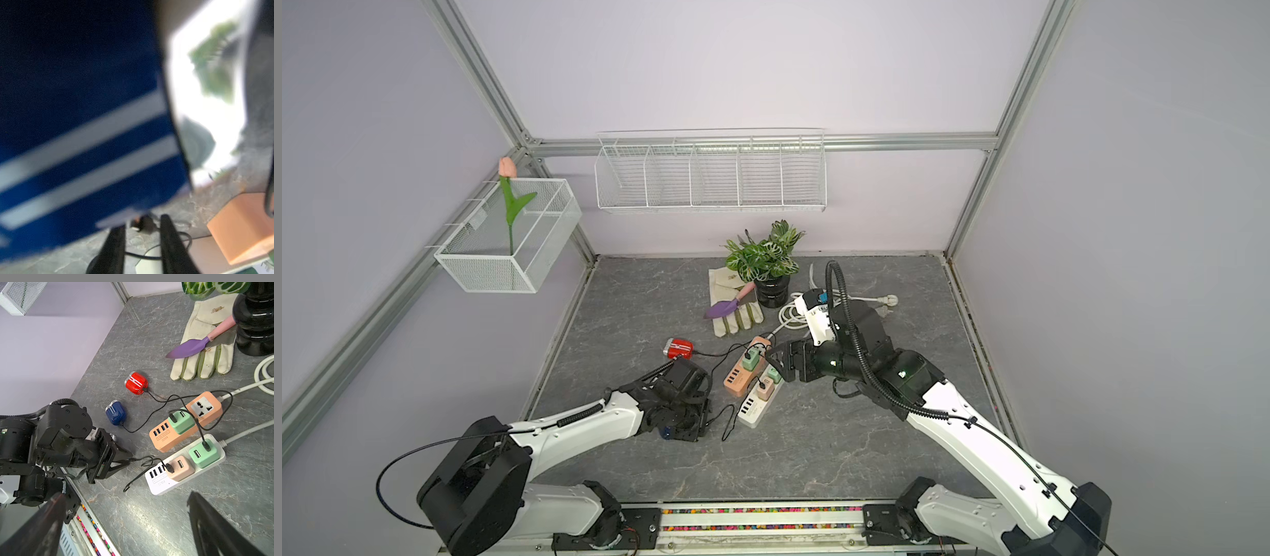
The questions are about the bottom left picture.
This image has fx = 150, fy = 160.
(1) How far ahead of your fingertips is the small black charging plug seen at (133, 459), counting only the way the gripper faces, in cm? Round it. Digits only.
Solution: 24
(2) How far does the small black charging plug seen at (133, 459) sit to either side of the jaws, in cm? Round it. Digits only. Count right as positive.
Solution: +2
